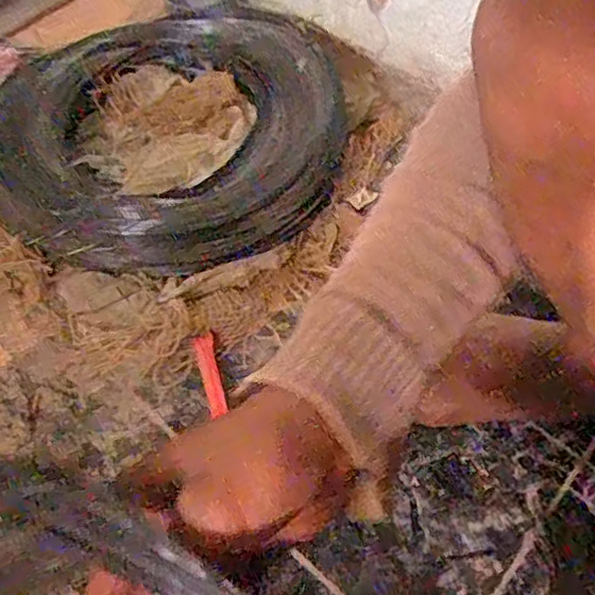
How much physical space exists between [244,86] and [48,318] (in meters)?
0.307

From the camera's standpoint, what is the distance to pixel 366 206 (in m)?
0.638

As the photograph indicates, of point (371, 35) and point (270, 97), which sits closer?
point (270, 97)

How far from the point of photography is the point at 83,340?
1.773 feet

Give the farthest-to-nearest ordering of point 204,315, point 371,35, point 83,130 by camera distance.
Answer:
point 371,35, point 83,130, point 204,315

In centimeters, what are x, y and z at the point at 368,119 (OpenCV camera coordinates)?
(7.4, -18.8, 66.8)

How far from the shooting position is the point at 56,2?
2.652 ft

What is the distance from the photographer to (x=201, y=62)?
692 mm

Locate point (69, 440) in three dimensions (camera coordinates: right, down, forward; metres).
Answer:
(-0.177, 0.110, 0.498)

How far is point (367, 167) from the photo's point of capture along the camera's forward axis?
0.645 metres

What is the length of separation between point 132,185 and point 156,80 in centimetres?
16.3

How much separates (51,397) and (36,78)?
0.341m

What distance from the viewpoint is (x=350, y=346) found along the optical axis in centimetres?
28.8

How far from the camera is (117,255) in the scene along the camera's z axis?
0.550m

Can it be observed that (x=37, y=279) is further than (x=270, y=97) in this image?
No

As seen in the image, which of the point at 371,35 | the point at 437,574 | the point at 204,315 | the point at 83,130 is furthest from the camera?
the point at 371,35

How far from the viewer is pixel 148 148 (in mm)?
614

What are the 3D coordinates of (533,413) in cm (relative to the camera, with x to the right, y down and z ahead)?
(18.8, 9.2, 51.7)

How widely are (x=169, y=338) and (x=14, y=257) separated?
0.561 feet

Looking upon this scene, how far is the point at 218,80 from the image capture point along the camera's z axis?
26.38 inches

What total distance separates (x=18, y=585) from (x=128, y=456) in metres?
0.110

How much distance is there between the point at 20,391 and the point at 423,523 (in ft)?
1.086
